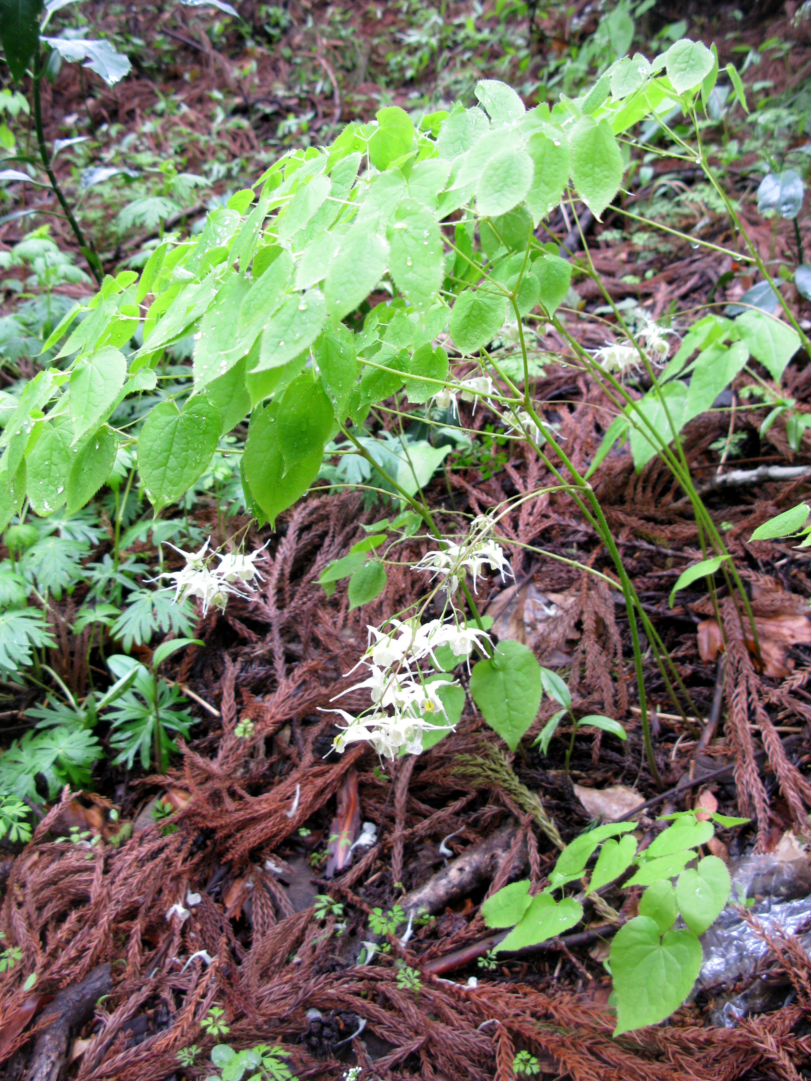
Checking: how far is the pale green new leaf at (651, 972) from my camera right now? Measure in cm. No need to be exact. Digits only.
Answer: 41
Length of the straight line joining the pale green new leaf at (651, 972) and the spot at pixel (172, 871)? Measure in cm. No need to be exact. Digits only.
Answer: 37
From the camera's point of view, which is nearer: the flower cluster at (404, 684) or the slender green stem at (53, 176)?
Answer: flower cluster
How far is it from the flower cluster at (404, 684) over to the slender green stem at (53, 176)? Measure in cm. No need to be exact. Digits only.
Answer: 89
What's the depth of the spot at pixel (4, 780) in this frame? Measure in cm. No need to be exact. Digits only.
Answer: 66
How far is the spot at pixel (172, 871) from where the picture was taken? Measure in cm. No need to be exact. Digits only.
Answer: 59
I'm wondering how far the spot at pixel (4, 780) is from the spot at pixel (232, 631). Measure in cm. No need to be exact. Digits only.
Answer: 26
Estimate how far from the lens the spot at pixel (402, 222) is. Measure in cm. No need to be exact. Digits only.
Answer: 30
